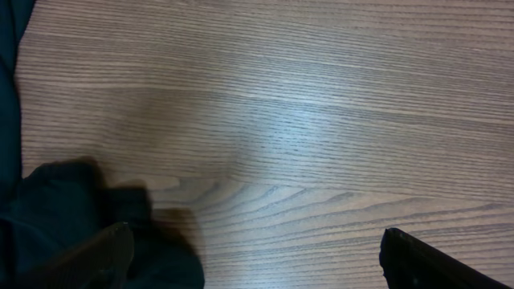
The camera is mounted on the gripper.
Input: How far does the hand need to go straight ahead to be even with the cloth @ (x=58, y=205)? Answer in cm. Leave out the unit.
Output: 10.8
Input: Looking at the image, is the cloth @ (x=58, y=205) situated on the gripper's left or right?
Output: left
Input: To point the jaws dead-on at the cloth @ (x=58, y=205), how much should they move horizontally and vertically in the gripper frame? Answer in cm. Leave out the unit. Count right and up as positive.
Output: [-17.4, -7.4]
